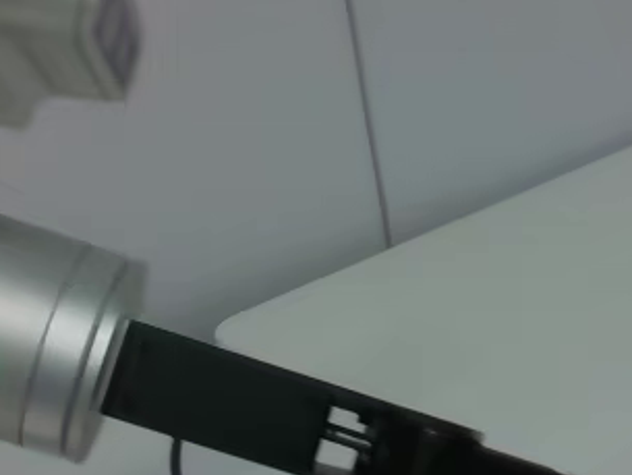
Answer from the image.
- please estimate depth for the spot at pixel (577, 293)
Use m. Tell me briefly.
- The camera is 0.798 m from the spot at pixel (577, 293).
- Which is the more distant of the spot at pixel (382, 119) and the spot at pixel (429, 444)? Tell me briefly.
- The more distant is the spot at pixel (382, 119).
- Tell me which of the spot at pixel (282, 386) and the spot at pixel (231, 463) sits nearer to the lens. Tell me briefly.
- Should be the spot at pixel (282, 386).
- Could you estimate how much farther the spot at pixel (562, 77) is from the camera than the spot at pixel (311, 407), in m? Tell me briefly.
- Approximately 0.683 m.
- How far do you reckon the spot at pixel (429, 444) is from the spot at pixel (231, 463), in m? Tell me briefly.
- About 0.353 m, straight-line.
